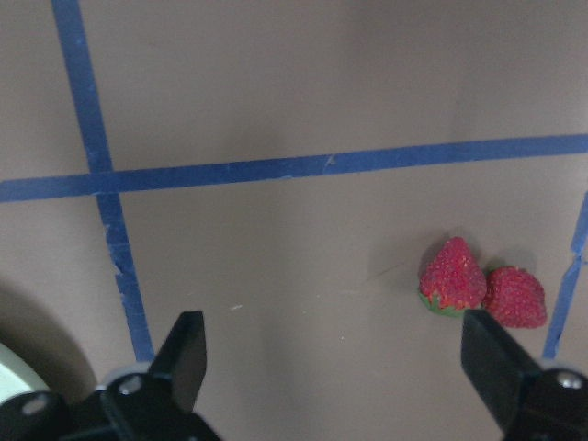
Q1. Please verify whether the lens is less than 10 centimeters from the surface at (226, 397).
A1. no

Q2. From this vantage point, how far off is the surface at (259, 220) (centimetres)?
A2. 20.3 centimeters from the camera.

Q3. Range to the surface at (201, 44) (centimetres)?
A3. Approximately 16.9 centimeters.

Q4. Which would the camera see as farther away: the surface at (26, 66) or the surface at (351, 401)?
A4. It would be the surface at (351, 401).

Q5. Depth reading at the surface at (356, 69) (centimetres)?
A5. Close to 18.1 centimeters.

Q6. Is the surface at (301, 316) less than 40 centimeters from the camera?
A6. yes

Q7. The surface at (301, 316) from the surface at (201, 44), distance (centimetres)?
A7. Close to 14.0 centimeters.

